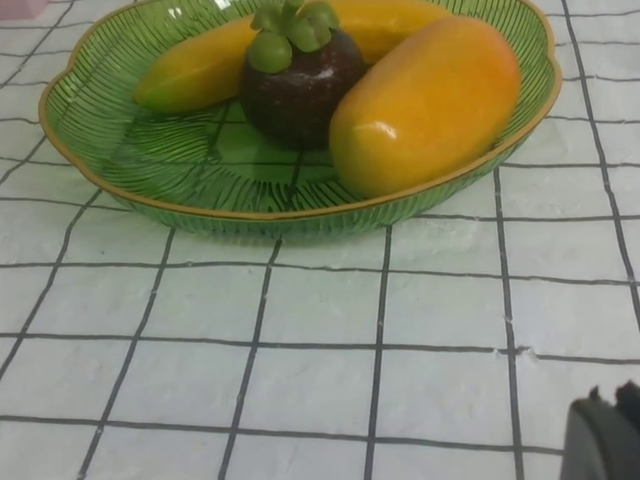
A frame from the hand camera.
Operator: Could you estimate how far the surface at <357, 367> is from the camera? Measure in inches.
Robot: 11.0 inches
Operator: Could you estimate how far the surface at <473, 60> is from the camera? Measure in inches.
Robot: 13.2 inches
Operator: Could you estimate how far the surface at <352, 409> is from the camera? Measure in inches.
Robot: 10.5 inches
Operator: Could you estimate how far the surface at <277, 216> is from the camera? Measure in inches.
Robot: 11.7 inches
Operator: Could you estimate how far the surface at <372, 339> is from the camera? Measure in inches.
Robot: 11.4 inches
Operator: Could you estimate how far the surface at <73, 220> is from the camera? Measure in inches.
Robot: 14.2 inches
